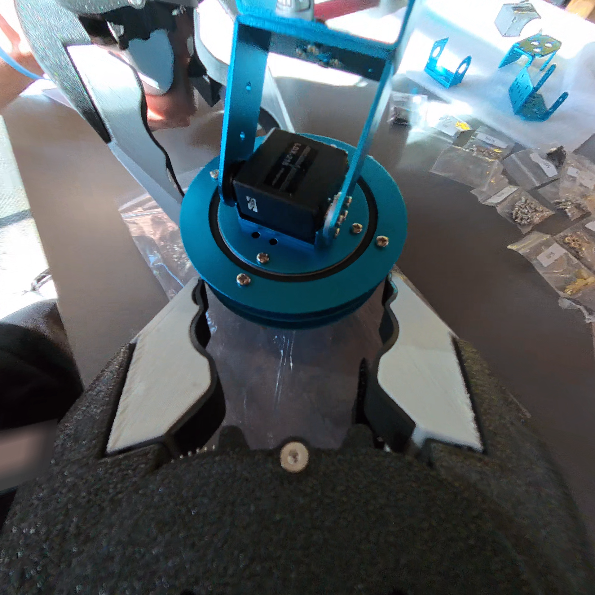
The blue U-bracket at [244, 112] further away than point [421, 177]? No.
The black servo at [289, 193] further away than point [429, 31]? No.
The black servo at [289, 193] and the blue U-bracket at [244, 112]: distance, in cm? Straight line: 3.9 cm.
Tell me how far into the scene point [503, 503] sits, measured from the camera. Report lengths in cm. About 4.8 cm.
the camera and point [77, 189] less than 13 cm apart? No.
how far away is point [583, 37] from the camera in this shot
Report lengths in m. Looks like 0.341 m.
